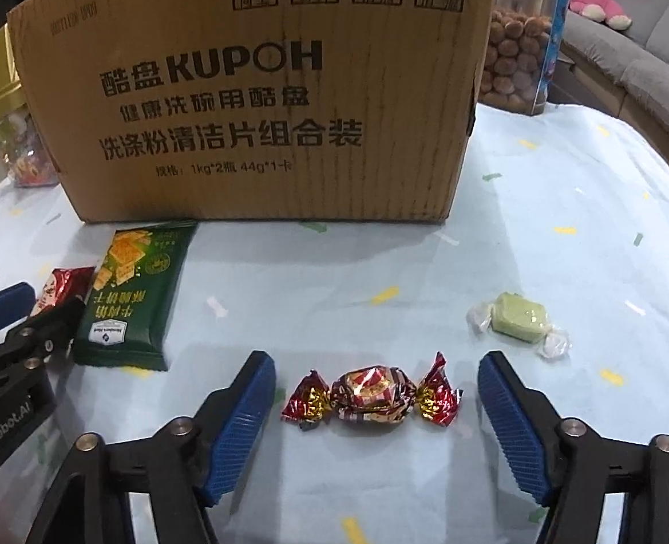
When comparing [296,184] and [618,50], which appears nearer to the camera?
[296,184]

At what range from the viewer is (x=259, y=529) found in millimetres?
94

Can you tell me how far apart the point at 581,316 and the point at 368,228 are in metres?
0.116

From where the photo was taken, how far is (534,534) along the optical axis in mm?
82

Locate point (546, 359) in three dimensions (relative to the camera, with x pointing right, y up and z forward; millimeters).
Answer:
(88, -38, 126)

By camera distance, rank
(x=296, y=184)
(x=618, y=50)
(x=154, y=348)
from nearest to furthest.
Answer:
(x=154, y=348), (x=296, y=184), (x=618, y=50)

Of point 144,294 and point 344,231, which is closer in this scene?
point 144,294

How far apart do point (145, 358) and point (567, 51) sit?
1807mm

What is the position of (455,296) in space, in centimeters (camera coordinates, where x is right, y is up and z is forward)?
(5.3, -1.1, 15.0)

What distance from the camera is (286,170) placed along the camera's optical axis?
0.157m

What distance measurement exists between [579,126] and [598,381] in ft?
0.851

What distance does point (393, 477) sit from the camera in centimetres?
10.5

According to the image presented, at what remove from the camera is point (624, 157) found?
225mm

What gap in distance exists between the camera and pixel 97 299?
0.139 m

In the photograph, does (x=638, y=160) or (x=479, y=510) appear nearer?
(x=479, y=510)

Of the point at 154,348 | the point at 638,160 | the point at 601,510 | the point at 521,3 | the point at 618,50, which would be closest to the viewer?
the point at 601,510

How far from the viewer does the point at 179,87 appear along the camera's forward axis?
0.123m

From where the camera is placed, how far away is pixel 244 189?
0.548ft

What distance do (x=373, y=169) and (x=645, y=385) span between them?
165 mm

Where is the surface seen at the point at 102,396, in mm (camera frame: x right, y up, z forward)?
(-104, -55, 124)

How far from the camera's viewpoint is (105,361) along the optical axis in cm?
13.1

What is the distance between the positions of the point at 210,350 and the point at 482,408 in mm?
110

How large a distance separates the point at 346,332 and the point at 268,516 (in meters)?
0.079
